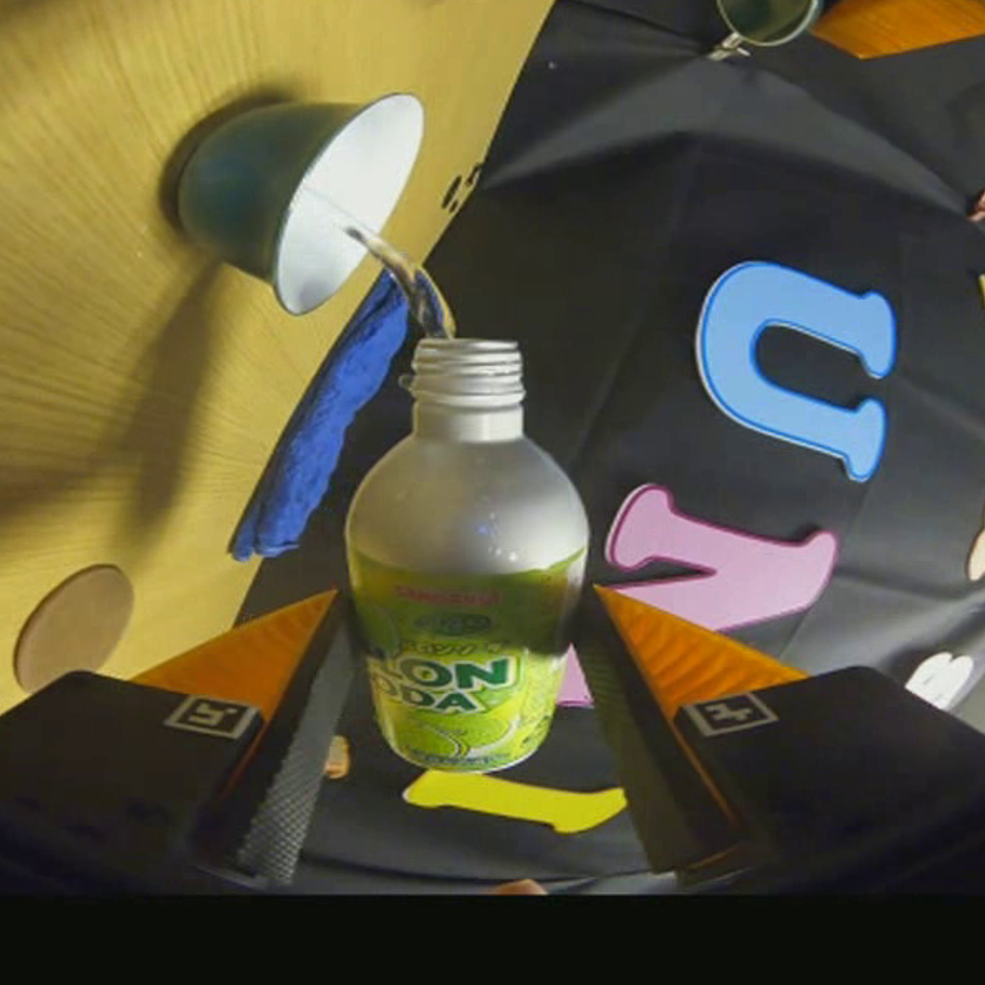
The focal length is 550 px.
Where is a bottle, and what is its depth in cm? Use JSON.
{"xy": [466, 523], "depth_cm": 11.4}
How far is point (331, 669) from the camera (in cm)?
11.4
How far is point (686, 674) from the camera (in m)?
0.094
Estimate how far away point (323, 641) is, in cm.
11.7
